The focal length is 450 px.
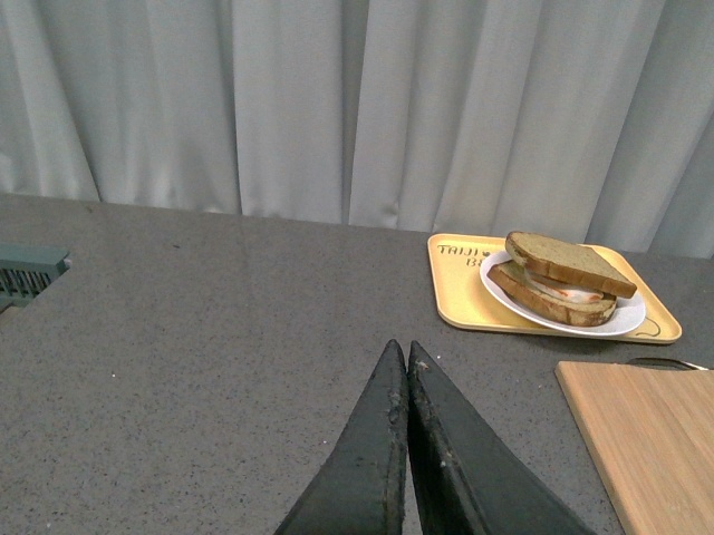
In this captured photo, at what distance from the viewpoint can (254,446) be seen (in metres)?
0.385

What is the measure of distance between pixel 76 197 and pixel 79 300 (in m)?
0.317

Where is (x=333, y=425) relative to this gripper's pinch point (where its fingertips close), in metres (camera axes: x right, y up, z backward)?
(-0.032, -0.121, -0.307)

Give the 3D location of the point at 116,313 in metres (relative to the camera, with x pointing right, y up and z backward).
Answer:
(-0.286, -0.047, -0.528)

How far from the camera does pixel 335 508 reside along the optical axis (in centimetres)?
5.7

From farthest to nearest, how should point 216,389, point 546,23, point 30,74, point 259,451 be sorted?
point 30,74, point 546,23, point 216,389, point 259,451

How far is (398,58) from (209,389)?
1.571ft

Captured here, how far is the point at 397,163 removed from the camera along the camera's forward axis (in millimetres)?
680

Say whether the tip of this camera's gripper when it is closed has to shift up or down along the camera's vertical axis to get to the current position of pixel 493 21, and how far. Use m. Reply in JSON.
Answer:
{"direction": "up", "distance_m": 0.335}

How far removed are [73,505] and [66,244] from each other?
0.447m

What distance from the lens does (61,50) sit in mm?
644

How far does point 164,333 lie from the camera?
1.650 ft

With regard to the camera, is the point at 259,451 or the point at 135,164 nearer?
the point at 259,451

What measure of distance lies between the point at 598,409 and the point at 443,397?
425 millimetres

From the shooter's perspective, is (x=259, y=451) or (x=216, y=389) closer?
(x=259, y=451)

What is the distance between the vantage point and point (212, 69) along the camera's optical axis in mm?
641

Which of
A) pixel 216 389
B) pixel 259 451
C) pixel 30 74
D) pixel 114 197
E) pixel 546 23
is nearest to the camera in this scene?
pixel 259 451

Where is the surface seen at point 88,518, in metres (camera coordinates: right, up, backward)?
(-0.198, -0.181, -0.326)

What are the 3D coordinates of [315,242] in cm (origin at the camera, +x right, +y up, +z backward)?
(-6.5, 5.0, -70.3)

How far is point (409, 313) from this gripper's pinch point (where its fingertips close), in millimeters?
466

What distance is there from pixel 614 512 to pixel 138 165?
2.570 feet

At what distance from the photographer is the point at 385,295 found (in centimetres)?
59.3

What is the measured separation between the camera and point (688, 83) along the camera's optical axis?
0.598 meters

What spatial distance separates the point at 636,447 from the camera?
1.285 feet

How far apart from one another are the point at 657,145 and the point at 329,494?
769 millimetres

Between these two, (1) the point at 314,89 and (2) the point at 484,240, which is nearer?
(1) the point at 314,89

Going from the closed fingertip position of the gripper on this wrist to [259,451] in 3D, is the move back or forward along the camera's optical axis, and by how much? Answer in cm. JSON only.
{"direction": "forward", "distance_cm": 27.9}
